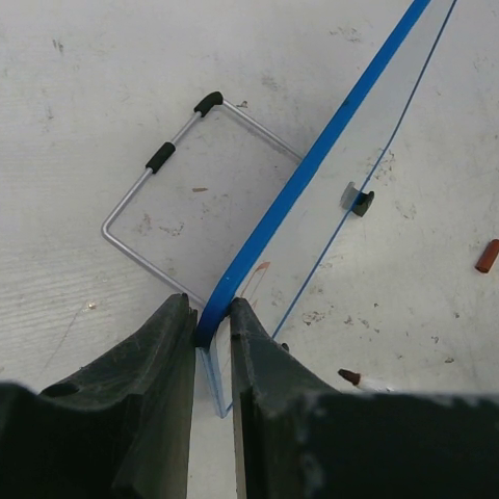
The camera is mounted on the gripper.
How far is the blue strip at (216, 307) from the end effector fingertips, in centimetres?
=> 1.8 cm
